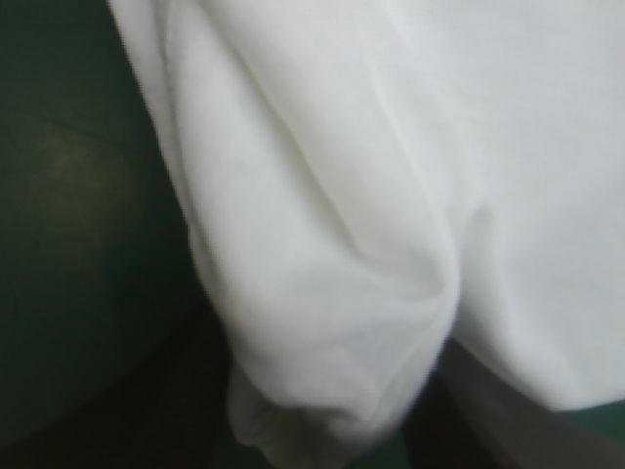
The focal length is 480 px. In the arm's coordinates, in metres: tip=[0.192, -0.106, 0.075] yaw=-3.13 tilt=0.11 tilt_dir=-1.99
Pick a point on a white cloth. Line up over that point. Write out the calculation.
White cloth: at (326, 111)
Spot straight below the gripper: (314, 337)
Error right in the image ≈ 0.004 m
Error up in the image ≈ 0.056 m
Image right, in the arm's axes = (cos(yaw), sin(yaw)) = (cos(-3.13), sin(-3.13)) = (-1.000, -0.012)
Image up, in the arm's axes = (-sin(yaw), cos(yaw)) = (0.012, -1.000)
Move = error right * image right + error up * image up = 0.004 * (-1.000, -0.012) + 0.056 * (0.012, -1.000) = (-0.003, -0.056) m
Goal = tip + move = (0.192, -0.106) + (-0.003, -0.056) = (0.189, -0.162) m
Length of the move = sqrt((-0.003)^2 + (-0.056)^2) = 0.056 m
Lined up before the move (within 0.02 m)? 0.056 >= 0.02, so no
